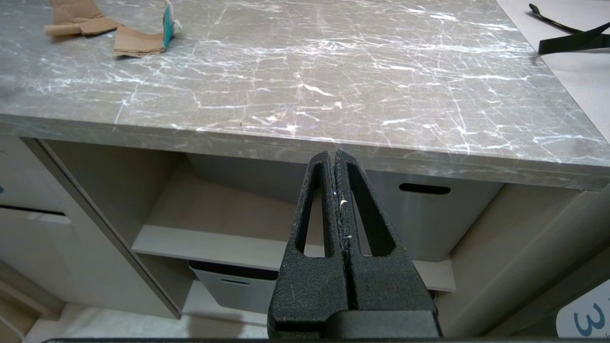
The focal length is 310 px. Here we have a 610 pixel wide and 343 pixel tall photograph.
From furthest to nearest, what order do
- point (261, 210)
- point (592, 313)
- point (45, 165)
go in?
1. point (261, 210)
2. point (45, 165)
3. point (592, 313)

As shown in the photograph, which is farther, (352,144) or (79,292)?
(79,292)

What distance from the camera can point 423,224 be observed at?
0.595 metres

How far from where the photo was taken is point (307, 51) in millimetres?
480

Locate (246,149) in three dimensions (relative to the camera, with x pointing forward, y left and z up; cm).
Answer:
(36.4, 6.7, 2.6)

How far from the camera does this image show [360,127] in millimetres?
355

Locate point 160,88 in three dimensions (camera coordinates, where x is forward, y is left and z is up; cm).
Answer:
(41.0, 18.7, 10.8)

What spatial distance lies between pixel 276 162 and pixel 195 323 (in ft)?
2.258

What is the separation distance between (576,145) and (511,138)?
0.221 ft

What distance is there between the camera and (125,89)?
1.347 ft

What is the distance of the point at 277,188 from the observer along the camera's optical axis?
0.776 meters

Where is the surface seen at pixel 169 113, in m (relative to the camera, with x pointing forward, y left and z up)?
(0.374, 0.160, 0.069)

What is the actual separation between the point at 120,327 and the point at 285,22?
3.507ft

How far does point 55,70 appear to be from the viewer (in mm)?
442

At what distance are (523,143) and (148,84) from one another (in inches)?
18.13

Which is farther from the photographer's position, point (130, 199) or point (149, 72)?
point (130, 199)

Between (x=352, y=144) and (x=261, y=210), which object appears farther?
(x=261, y=210)

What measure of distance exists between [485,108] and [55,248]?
0.923 meters

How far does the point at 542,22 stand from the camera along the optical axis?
564mm

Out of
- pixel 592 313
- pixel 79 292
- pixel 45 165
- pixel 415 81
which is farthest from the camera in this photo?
pixel 79 292

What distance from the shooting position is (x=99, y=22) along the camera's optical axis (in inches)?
21.44

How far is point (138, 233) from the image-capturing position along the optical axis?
2.468 ft

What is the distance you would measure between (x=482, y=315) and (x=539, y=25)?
566 millimetres
